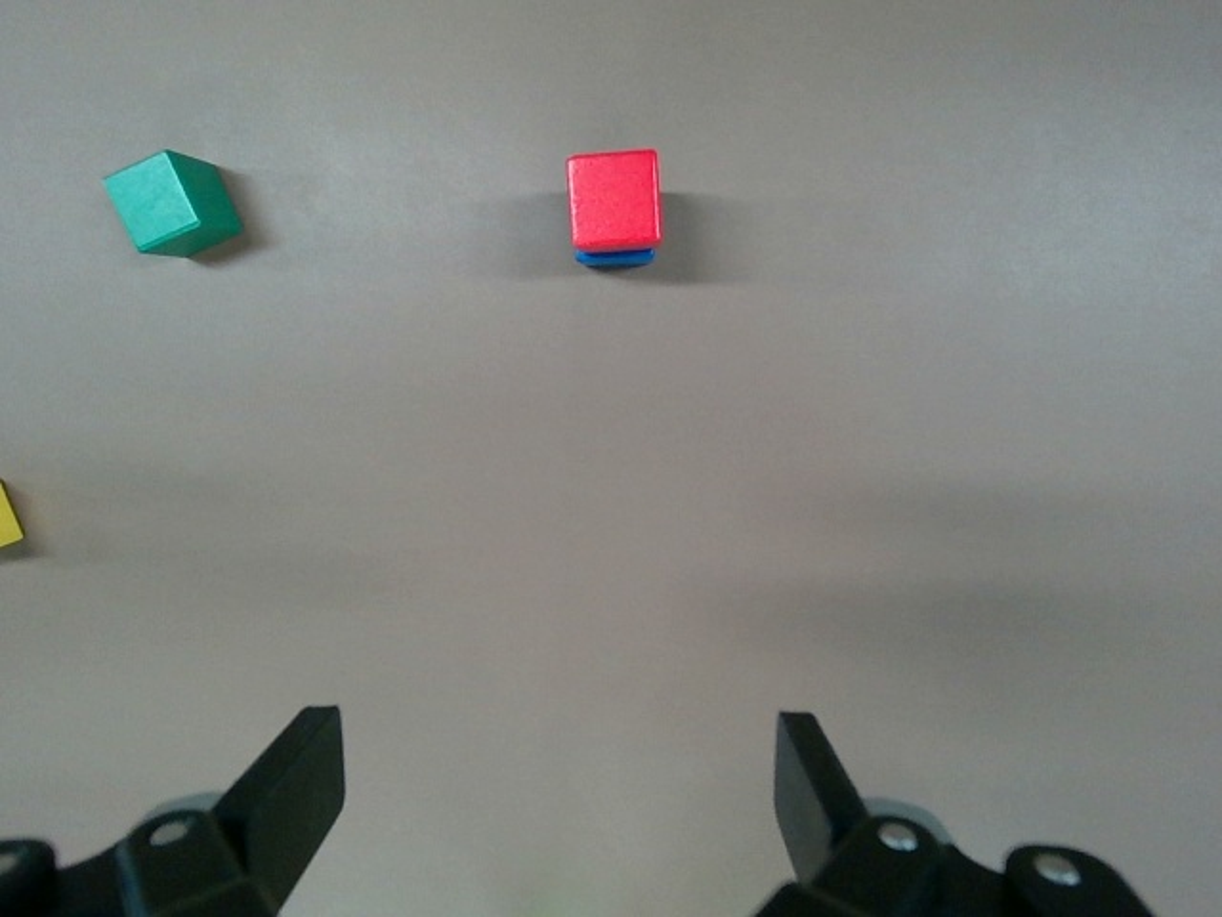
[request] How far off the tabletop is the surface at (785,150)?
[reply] about 0.0 cm
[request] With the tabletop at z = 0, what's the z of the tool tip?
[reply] about 37.0 cm
